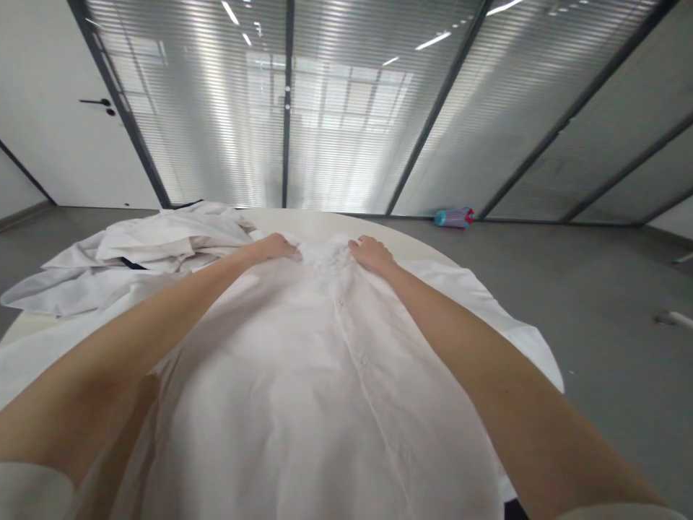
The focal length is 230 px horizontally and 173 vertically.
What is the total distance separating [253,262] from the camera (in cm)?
32.4

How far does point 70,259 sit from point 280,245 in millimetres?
406

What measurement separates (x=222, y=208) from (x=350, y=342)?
1.597 ft

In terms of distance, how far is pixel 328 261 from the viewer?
1.503 feet

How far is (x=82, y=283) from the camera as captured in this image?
334 millimetres

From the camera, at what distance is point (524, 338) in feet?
1.30

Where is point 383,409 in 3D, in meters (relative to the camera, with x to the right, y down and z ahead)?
(0.040, 0.223, 0.266)

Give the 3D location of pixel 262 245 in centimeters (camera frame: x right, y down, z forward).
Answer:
(-12.8, -2.9, 33.2)

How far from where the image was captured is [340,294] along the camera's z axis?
40.4 centimetres

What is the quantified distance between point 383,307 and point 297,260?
0.18 m

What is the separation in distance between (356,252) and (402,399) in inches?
12.01

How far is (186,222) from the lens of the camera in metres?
0.39

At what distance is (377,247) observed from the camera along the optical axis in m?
0.45

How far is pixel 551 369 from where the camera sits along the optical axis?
0.39 meters

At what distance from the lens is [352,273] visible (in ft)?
1.47

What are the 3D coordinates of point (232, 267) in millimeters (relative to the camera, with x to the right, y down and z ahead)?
(-153, 14, 285)
